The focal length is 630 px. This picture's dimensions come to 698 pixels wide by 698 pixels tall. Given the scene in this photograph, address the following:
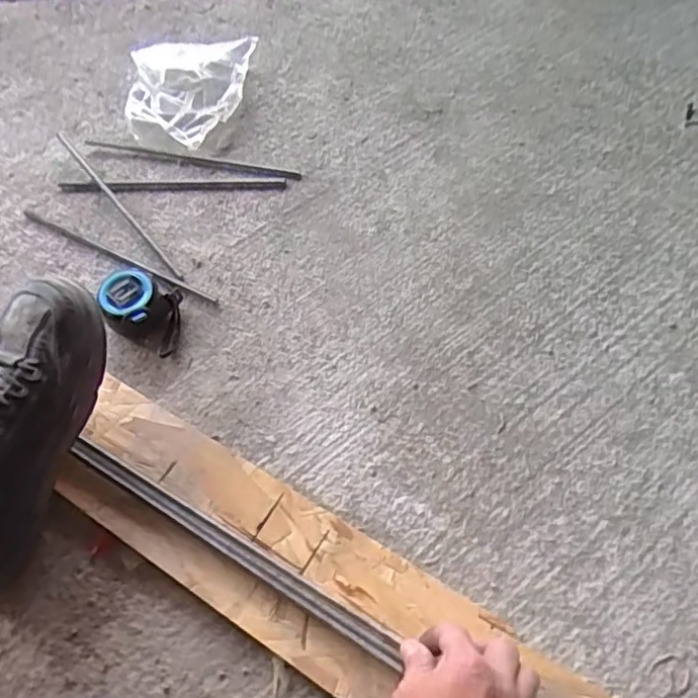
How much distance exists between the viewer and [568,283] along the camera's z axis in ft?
2.09

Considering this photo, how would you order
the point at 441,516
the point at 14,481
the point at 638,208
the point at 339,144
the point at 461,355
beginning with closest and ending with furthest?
the point at 14,481 < the point at 441,516 < the point at 461,355 < the point at 638,208 < the point at 339,144

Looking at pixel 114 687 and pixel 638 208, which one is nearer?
pixel 114 687

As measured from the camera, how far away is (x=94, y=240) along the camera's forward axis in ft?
2.29

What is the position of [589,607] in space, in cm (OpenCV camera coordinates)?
(18.7, 20.1, 49.3)

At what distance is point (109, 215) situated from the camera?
2.341ft

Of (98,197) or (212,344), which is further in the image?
(98,197)

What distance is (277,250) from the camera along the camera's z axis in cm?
67.7

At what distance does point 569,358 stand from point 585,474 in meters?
0.11

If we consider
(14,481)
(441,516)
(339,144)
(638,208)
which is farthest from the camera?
(339,144)

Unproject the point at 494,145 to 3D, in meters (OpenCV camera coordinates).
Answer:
(0.170, -0.239, 0.745)

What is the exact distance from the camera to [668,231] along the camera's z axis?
660mm

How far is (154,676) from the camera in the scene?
19.17 inches

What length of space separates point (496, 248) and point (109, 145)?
0.48 metres

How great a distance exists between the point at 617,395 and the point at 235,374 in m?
0.35

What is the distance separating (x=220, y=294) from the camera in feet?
2.14

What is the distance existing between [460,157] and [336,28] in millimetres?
290

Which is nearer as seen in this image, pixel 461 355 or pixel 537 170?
pixel 461 355

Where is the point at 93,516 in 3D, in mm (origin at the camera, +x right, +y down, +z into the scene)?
(-216, 141, 535)

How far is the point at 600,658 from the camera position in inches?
18.69

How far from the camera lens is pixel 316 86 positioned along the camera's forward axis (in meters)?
0.81

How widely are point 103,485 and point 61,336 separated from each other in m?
0.14

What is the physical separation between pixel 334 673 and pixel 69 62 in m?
0.83
